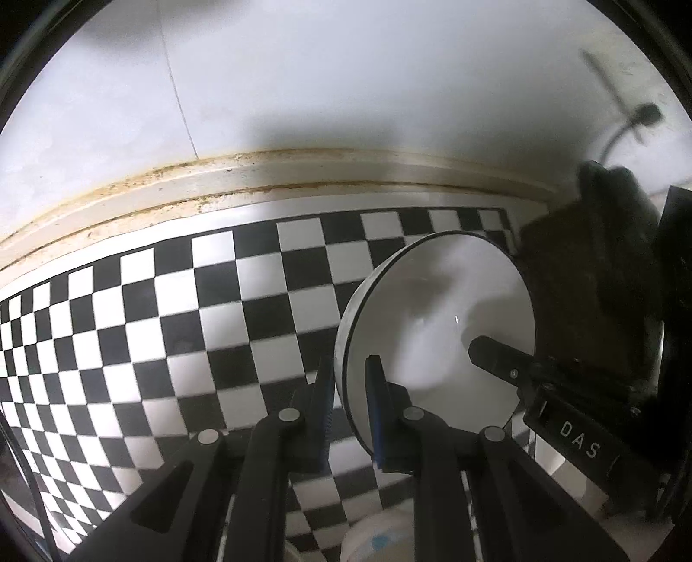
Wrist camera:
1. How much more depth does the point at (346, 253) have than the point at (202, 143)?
9.3 centimetres.
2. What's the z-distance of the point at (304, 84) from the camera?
The point at (304, 84) sits about 14.0 centimetres away.
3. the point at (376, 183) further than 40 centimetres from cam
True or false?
false
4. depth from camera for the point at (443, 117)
The point at (443, 117) sits about 19.1 centimetres away.
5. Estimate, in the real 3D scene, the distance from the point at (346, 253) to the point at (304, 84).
Roughly 16.9 centimetres.
